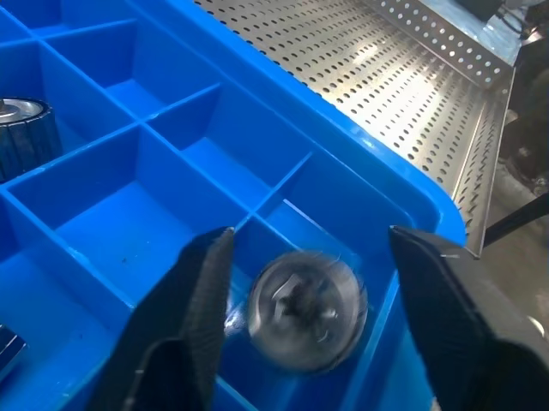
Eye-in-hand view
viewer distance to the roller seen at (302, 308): 105 millimeters
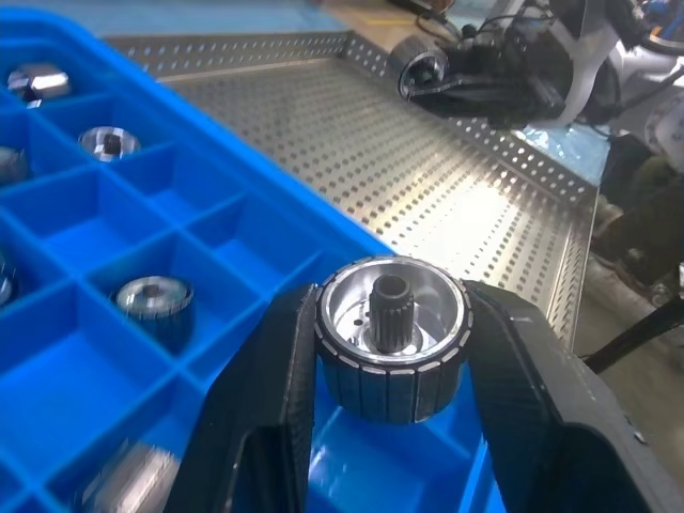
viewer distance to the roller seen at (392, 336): 91 millimeters
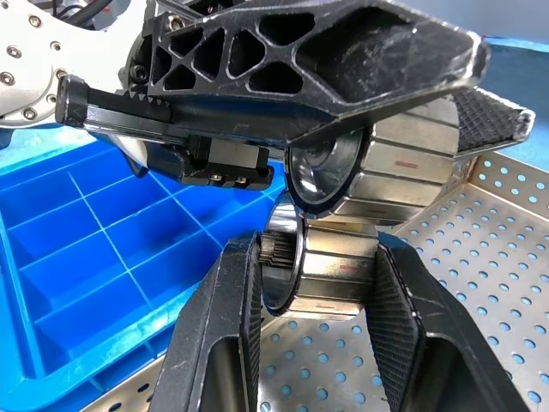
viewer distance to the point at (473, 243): 266 millimeters
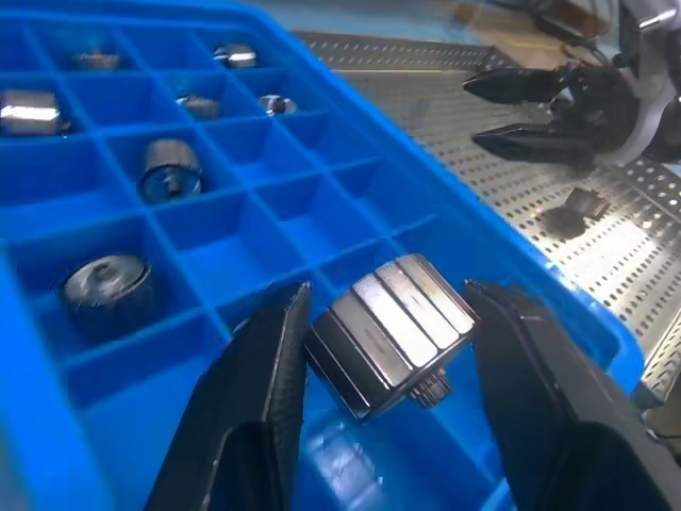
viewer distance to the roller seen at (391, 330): 84 millimeters
